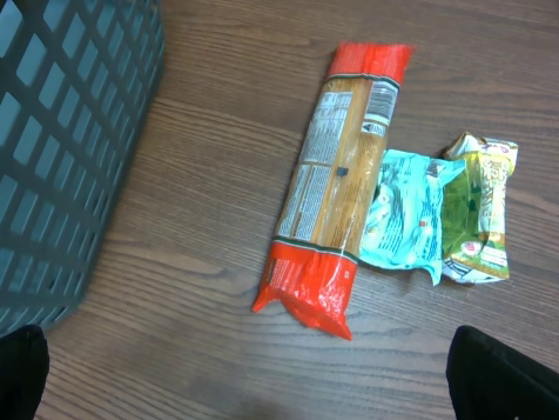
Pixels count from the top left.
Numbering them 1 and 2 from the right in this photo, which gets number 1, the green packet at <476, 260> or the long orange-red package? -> the green packet
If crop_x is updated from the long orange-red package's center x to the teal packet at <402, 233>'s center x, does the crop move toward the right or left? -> right
